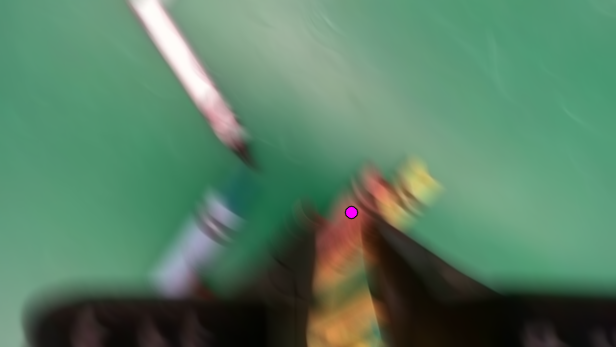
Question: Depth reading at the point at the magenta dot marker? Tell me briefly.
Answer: About 12.0cm from the camera.

